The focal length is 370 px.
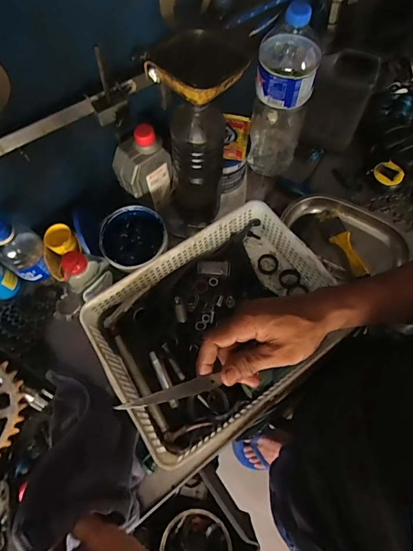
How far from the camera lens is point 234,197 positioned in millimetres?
701

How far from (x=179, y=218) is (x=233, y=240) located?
11.2 centimetres

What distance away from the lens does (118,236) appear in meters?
0.624

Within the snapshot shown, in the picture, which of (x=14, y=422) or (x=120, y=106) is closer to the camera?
(x=14, y=422)

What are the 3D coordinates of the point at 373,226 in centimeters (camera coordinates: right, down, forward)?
(29.1, -8.7, 63.6)

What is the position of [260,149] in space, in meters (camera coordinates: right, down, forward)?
(0.107, -0.249, 0.712)

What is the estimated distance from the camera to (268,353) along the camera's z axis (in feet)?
1.230

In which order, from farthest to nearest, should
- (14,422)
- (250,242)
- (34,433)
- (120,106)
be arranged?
(250,242) > (34,433) > (120,106) > (14,422)

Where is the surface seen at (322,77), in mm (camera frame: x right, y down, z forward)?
(196, -335, 596)

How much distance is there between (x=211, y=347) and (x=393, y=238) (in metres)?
0.404

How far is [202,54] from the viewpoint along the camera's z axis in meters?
0.420

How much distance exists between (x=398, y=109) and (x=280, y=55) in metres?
0.284

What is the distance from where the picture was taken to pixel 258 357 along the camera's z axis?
0.377 meters

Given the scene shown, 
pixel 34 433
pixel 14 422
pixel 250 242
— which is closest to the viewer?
pixel 14 422

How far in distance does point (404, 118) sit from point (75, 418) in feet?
2.447

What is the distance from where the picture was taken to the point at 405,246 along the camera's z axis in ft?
1.958

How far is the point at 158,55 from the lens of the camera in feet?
1.284

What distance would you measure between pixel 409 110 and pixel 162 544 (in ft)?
2.704

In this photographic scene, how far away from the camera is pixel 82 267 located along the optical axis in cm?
51.0

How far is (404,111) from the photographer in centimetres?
66.6

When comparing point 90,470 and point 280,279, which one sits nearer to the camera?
point 90,470

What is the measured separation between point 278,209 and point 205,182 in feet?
0.715

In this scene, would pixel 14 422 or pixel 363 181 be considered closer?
pixel 14 422
